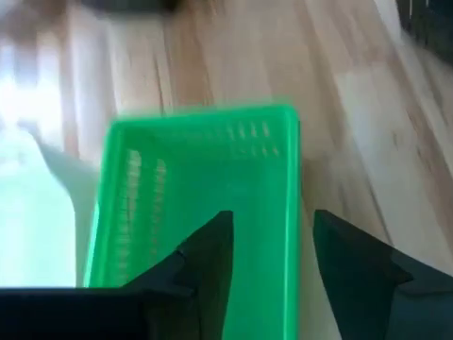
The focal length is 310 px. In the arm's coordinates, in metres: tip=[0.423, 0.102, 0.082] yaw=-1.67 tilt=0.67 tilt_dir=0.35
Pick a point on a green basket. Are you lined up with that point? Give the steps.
Green basket: pixel (200, 179)
Spot straight below the gripper: (296, 231)
Gap right in the image ≈ -0.081 m
Gap up in the image ≈ 0.042 m
Image right, in the arm's axes = (cos(yaw), sin(yaw)) = (cos(-1.67), sin(-1.67)) = (-0.099, -0.995)
Image up, in the arm's axes = (-sin(yaw), cos(yaw)) = (0.995, -0.099)
Move = gap right × image right + gap up × image up = -0.081 × (-0.099, -0.995) + 0.042 × (0.995, -0.099) = (0.050, 0.076) m
New position = tip + move = (0.423, 0.102) + (0.050, 0.076) = (0.473, 0.178) m
Length of the move = √(0.050² + 0.076²) = 0.091 m
Lined up (within 0.02 m)? 0.091 ≥ 0.02, so no
